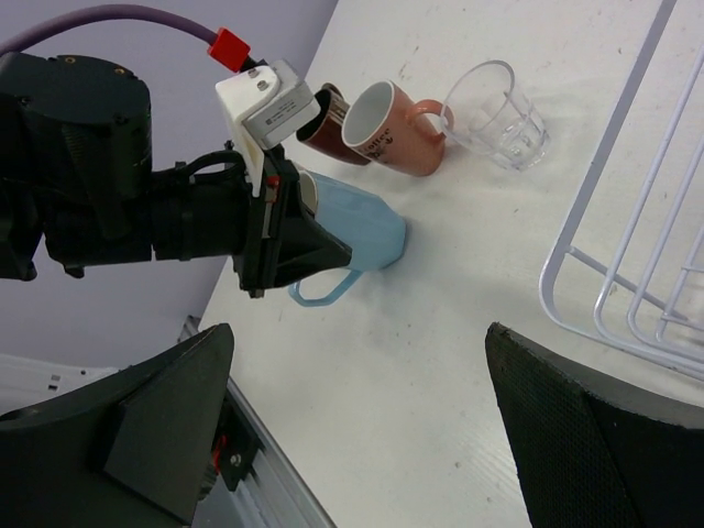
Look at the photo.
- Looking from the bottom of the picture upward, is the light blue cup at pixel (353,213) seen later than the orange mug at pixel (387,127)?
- No
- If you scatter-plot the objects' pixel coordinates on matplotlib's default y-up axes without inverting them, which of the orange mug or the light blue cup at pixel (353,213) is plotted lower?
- The orange mug
